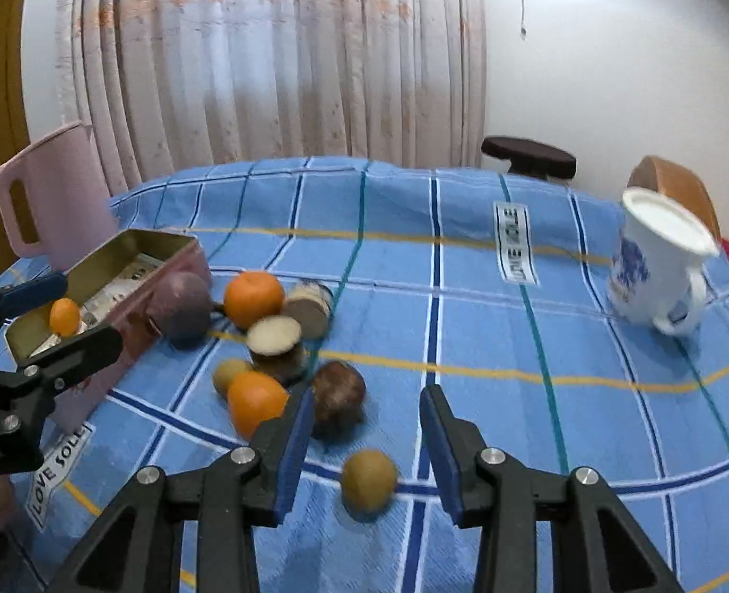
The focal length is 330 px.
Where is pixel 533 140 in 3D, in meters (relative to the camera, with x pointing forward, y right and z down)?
(1.844, 1.159, -1.082)

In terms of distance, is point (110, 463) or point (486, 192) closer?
point (110, 463)

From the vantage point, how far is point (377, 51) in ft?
4.15

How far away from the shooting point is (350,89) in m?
1.25

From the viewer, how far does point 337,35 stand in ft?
3.46

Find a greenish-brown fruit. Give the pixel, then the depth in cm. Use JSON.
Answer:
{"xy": [369, 479], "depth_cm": 12.3}

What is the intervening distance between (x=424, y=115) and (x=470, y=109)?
1.539ft

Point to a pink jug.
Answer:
(53,203)

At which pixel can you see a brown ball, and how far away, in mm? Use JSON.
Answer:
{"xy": [339, 394], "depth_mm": 155}

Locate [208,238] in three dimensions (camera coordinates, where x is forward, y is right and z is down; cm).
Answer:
(35.5, -18.6, -7.0)

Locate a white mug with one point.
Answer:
(658, 261)

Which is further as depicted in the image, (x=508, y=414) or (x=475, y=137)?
(x=475, y=137)

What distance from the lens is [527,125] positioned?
1.91 m

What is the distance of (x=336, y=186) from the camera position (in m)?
0.34

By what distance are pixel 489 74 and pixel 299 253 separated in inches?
94.56

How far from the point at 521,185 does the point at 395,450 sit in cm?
29.6

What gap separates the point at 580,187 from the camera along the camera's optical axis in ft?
6.17

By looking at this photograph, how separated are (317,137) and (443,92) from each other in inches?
37.40

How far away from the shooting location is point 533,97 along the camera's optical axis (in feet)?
5.77

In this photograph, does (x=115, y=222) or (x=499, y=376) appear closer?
(x=499, y=376)

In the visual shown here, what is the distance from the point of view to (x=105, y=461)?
0.443 ft
